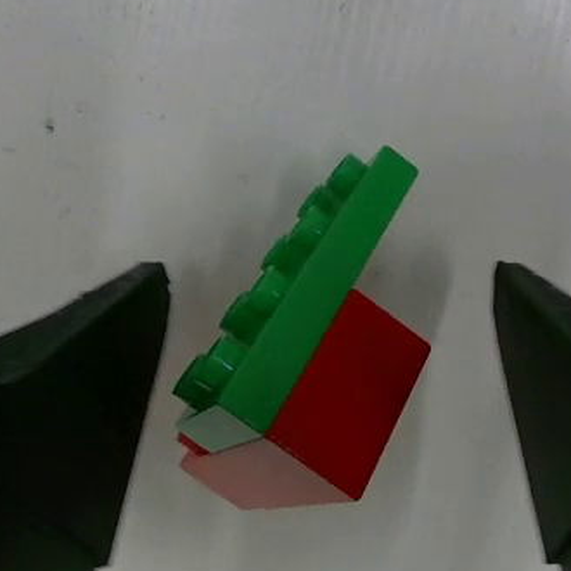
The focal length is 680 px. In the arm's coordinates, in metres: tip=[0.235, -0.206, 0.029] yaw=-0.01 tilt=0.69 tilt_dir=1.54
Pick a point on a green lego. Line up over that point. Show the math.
Green lego: pixel (237, 384)
Where the gripper would land: (326, 277)
Error right in the picture ≈ -0.014 m
Error up in the picture ≈ -0.007 m
Picture right, in the arm's axes = (cos(yaw), sin(yaw)) = (cos(-0.01), sin(-0.01)) = (1.000, -0.010)
Picture up, in the arm's axes = (-sin(yaw), cos(yaw)) = (0.010, 1.000)
Move = error right × picture right + error up × picture up = -0.014 × (1.000, -0.010) + (-0.007) × (0.010, 1.000) = (-0.014, -0.007) m
Target = tip + move = (0.235, -0.206) + (-0.014, -0.007) = (0.221, -0.213) m
Length of the move = √((-0.014)² + (-0.007)²) = 0.016 m
Lined up already (within 0.02 m)? 0.016 < 0.02, so yes
